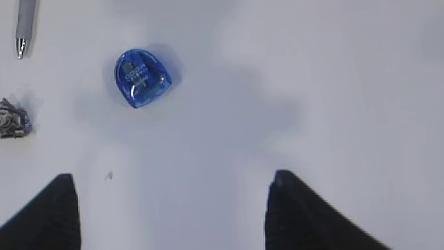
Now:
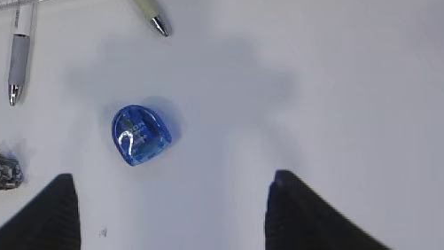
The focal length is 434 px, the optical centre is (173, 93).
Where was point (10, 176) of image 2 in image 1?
[19, 125]
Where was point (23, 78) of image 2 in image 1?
[30, 32]
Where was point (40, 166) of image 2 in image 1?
[48, 116]
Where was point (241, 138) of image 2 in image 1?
[239, 78]
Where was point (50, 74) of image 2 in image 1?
[56, 27]
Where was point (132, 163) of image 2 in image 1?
[135, 105]
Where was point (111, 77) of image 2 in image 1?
[113, 27]
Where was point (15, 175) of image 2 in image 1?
[24, 125]
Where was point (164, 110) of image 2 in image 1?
[164, 55]
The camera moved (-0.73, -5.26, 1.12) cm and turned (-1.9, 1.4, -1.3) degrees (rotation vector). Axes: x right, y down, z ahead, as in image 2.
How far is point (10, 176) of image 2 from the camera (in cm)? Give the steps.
Match in image 1: (19, 125)
Lens distortion: small
Without the rotation = (19, 125) rotated by (1.9, -1.4, 1.3) degrees = (7, 107)
Disparity in y = 107 − 176 = -69 px
Pixels from centre = 107 − 93 = 14 px
Depth = (focal length × move down − pixels from centre × move ahead) ÷ disparity = (434 × (-5.26) − 14 × 1.12) ÷ (-69) = (-2282.84 − 15.68) ÷ (-69) = -2298.52 ÷ (-69) = 33.3 cm
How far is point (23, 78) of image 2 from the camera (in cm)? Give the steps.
Match in image 1: (30, 32)
Lens distortion: small
Without the rotation = (30, 32) rotated by (1.9, -1.4, 1.3) degrees = (19, 13)
Disparity in y = 13 − 78 = -65 px
Pixels from centre = 13 − 93 = -80 px
Depth = (focal length × move down − pixels from centre × move ahead) ÷ disparity = (434 × (-5.26) − (-80) × 1.12) ÷ (-65) = (-2282.84 − (-89.6)) ÷ (-65) = -2193.24 ÷ (-65) = 33.7 cm
